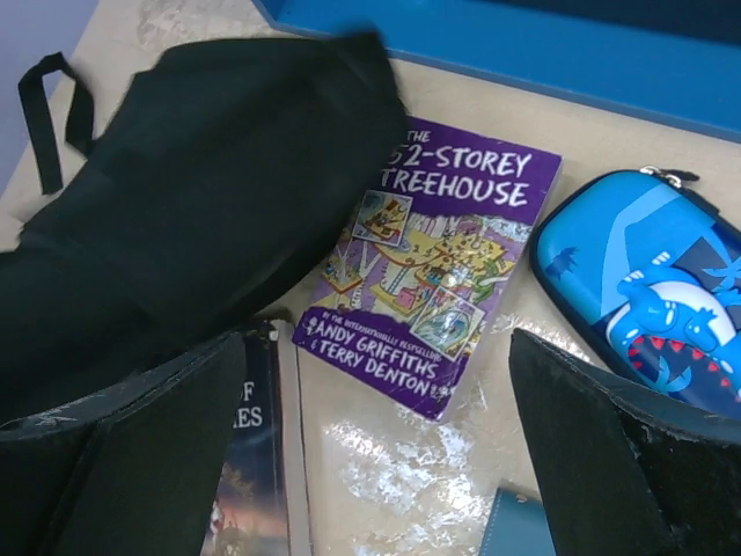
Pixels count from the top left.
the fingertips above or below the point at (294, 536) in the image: above
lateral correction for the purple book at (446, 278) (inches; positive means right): 1.9
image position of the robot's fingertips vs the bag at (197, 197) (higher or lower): lower
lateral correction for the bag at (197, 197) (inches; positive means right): -4.2
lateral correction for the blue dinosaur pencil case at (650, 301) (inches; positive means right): 6.0
